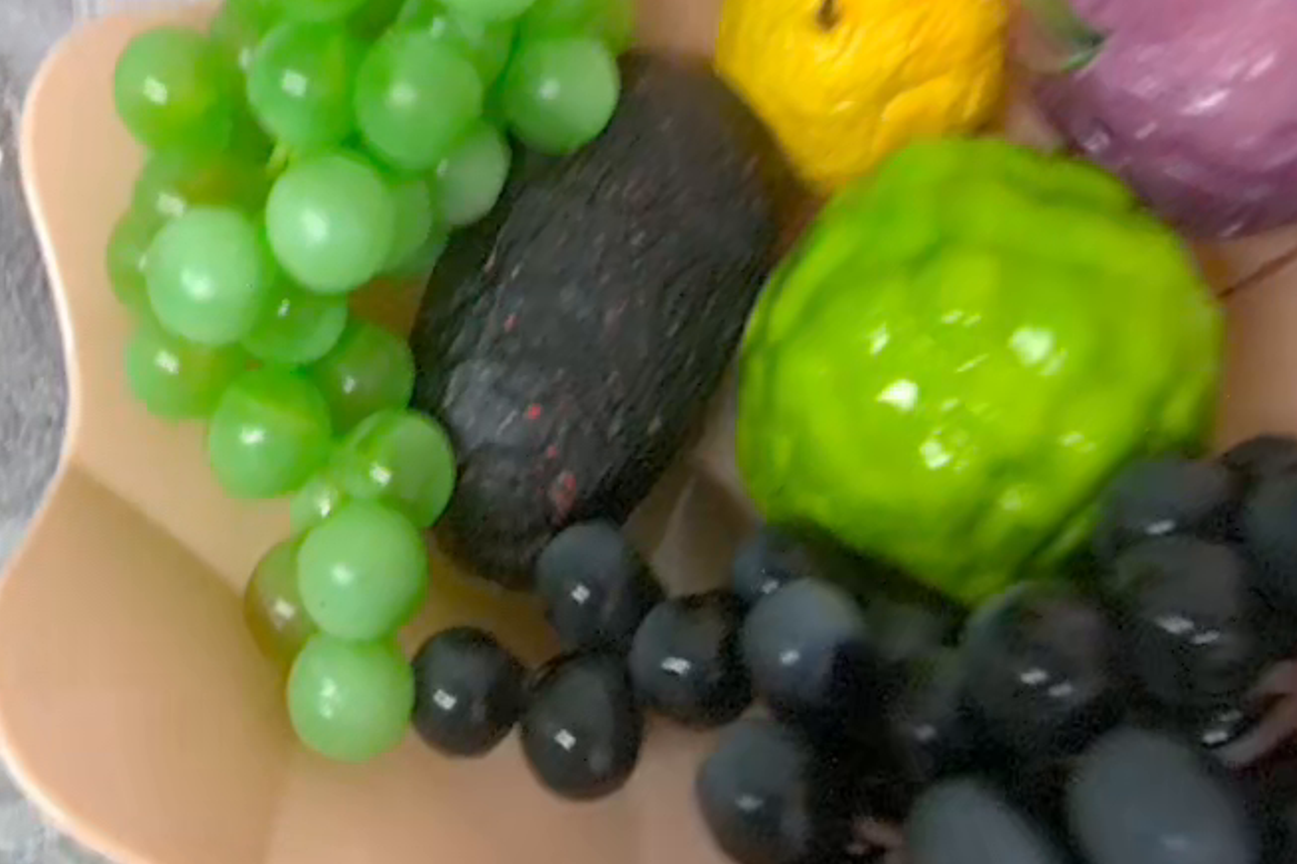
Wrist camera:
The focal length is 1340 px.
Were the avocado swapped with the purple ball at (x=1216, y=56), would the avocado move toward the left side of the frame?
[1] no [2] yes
1
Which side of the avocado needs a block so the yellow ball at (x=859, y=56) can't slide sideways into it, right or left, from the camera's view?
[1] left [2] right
2
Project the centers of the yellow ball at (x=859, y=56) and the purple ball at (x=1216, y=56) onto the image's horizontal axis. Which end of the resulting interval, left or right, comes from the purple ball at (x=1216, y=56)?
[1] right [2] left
1
